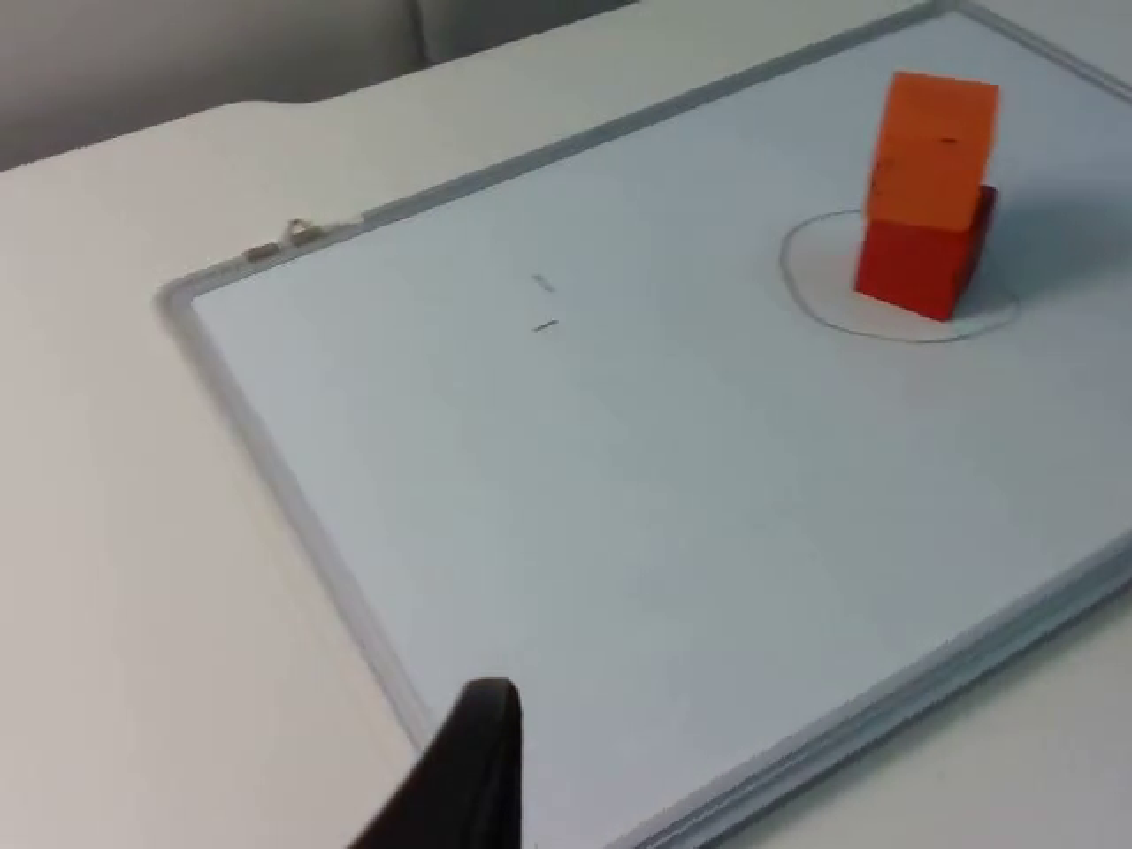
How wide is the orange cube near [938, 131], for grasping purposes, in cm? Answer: about 4.7 cm
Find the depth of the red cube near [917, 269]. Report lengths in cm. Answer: about 53.7 cm
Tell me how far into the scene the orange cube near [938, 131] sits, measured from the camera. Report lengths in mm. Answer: about 488 mm
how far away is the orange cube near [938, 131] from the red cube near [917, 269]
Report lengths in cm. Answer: about 7.3 cm
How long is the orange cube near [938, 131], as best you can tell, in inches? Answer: about 2.6 in
